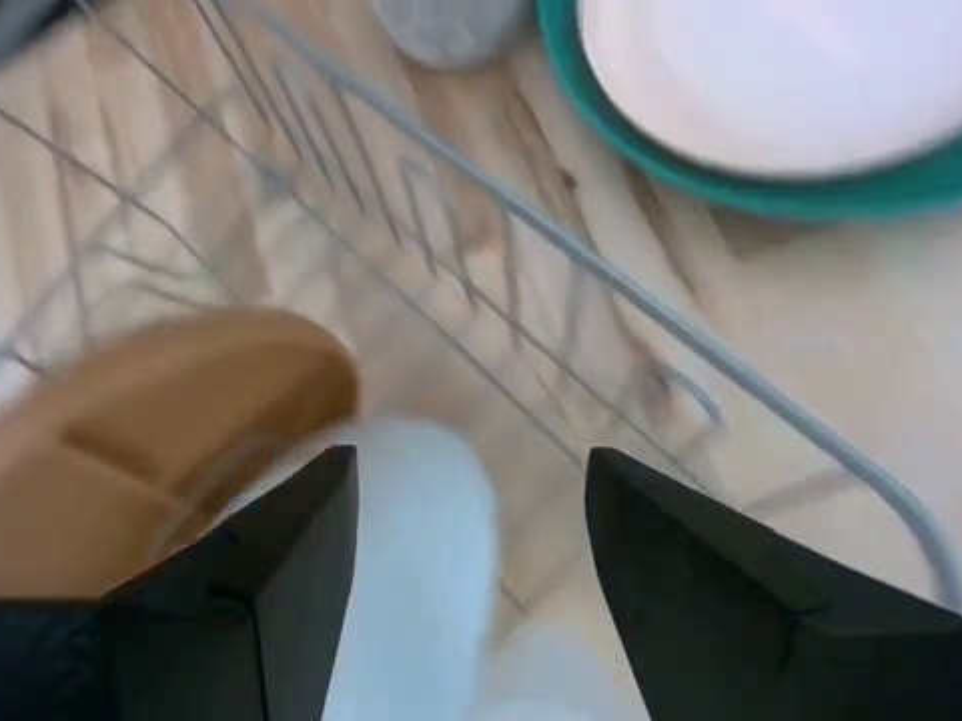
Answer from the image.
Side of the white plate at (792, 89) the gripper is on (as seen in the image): left
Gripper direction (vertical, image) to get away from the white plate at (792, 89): down.
